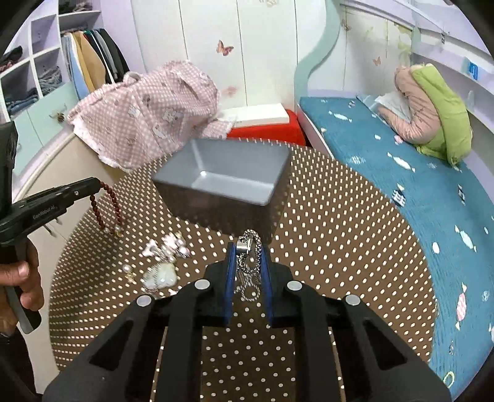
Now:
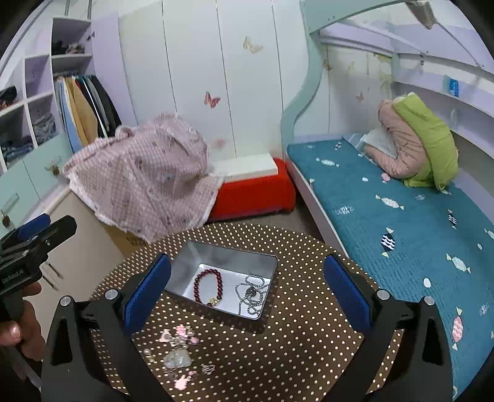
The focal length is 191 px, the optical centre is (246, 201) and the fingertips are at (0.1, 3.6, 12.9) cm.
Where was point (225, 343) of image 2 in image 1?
[221, 255]
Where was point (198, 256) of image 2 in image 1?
[200, 159]
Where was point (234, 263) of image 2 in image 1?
[240, 163]
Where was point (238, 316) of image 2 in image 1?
[243, 201]
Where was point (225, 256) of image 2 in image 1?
[231, 155]
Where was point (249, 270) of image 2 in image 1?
[257, 174]
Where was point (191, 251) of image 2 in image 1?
[193, 153]
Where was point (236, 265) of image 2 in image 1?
[242, 167]
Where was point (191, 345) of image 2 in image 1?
[179, 258]
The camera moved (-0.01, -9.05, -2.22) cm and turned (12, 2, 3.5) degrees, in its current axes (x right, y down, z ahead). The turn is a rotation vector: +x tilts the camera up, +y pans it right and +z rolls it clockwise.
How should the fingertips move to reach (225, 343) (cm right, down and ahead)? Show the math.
Match in image 1: (221, 255)
Lens distortion: too large to triangulate
Estimated depth ≈ 20.5 cm
Right of the camera ≈ -2.9 cm
Down from the camera ≈ 19.0 cm
From the fingertips = (right, down, depth) − fingertips = (-2.9, 19.0, 20.5) − (0.1, 3.6, 12.9) = (-3.0, 15.4, 7.6) cm
Between the fingers? no
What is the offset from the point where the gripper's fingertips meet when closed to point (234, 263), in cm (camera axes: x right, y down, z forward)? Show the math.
Match in image 1: (240, 163)
Lens distortion: small
With the camera's turn undone = (240, 163) rotated by (-12, -2, -3.5) degrees = (232, 204)
Parallax in y = 204 − 263 = -59 px
Pixels from centre = 204 − 201 = 3 px
Depth = (focal length × move down − pixels from centre × move ahead) ÷ parallax = (191 × (-9.05) − 3 × (-2.22)) ÷ (-59) = (-1728.55 − (-6.66)) ÷ (-59) = -1721.89 ÷ (-59) = 29.2 cm
Right of the camera ≈ -2.0 cm
Down from the camera ≈ 9.7 cm
From the fingertips = (right, down, depth) − fingertips = (-2.0, 9.7, 29.2) − (0.1, 3.6, 12.9) = (-2.1, 6.1, 16.3) cm
Between the fingers? no
